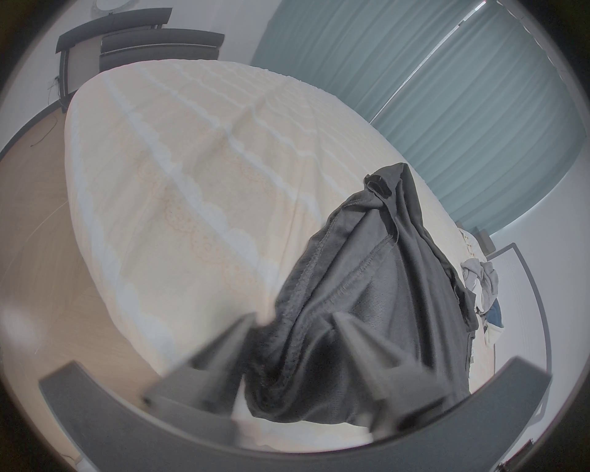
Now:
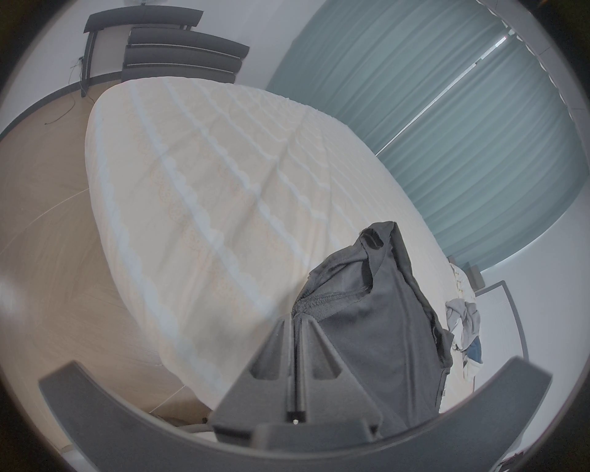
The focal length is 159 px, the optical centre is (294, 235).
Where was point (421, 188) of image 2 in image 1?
[418, 154]
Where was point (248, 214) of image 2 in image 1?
[216, 147]
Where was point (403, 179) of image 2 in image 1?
[400, 146]
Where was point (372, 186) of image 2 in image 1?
[367, 144]
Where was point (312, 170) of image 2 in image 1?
[295, 119]
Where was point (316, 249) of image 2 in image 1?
[304, 184]
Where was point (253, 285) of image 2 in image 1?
[219, 216]
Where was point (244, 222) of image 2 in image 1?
[211, 154]
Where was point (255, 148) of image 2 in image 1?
[228, 100]
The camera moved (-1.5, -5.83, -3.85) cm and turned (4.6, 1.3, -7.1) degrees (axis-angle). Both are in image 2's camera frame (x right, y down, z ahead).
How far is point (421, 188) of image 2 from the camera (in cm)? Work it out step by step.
Match in image 1: (418, 154)
Lens distortion: too large to triangulate
Depth ≈ 123.1 cm
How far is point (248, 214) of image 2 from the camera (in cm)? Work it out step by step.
Match in image 1: (216, 147)
Lens distortion: too large to triangulate
Depth ≈ 17.6 cm
